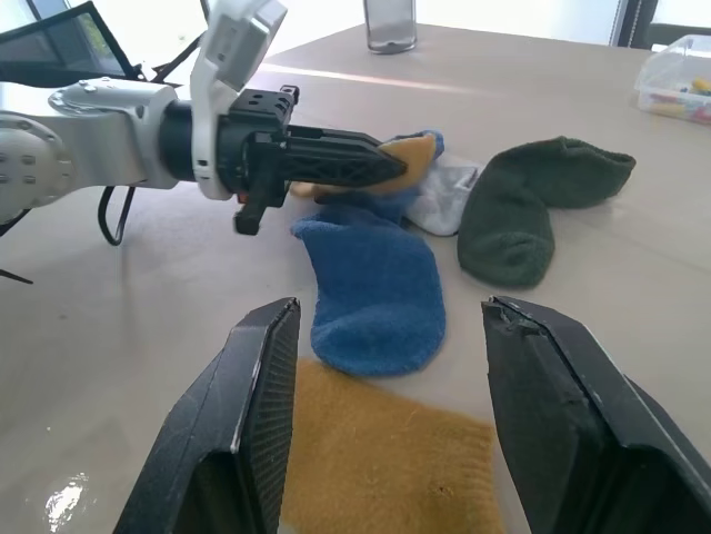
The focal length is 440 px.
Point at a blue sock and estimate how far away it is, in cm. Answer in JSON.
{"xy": [379, 322], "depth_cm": 25.2}
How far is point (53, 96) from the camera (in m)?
0.26
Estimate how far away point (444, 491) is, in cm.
18.4
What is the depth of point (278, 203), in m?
0.29
